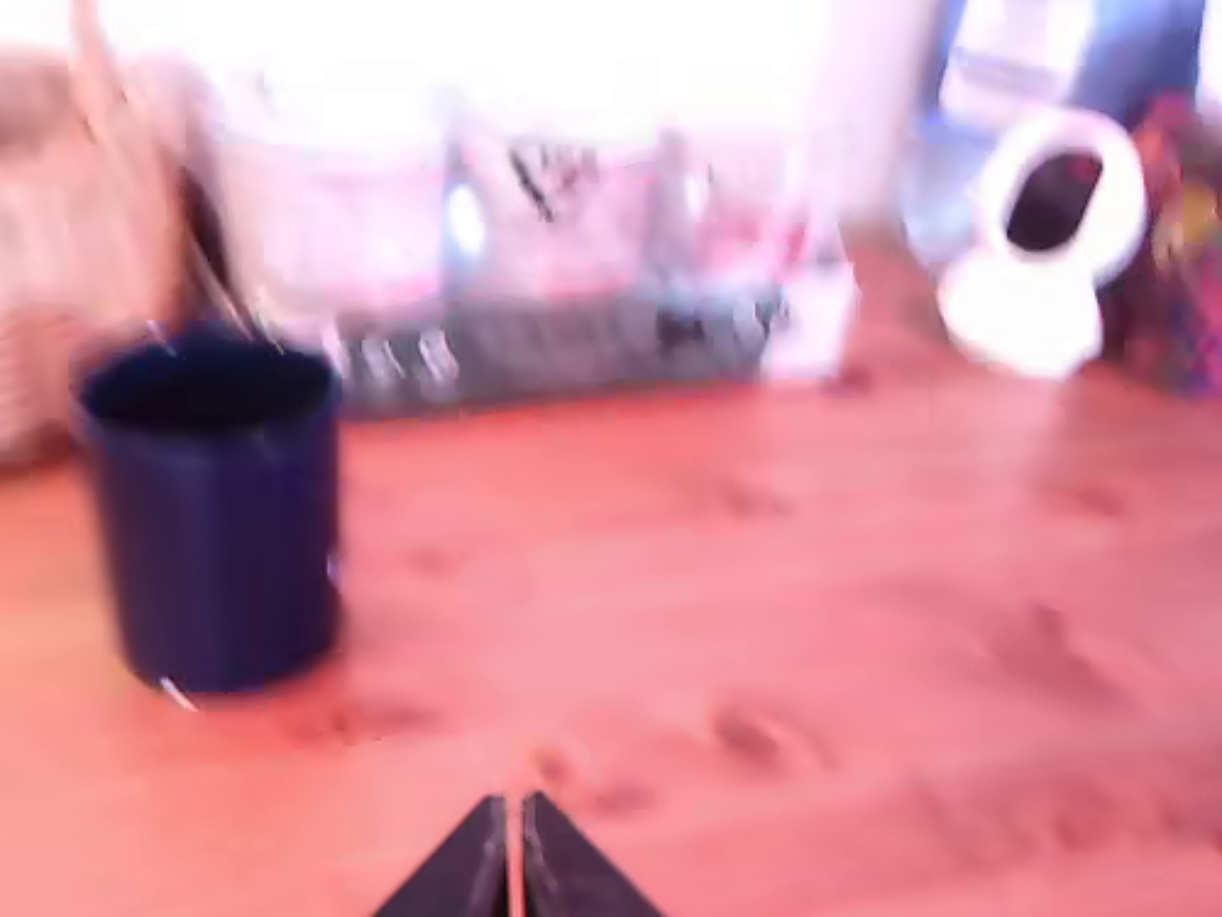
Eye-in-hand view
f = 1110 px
Query: Looking at this picture, how long is the cup (m)? Return JSON.
Result: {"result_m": 0.121}
Query: How wide is the cup where the fingers would close on it (m)? Return JSON.
Result: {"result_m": 0.070}
Query: How far off is the cup from whoever took this picture (m)? Return JSON.
Result: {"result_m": 0.344}
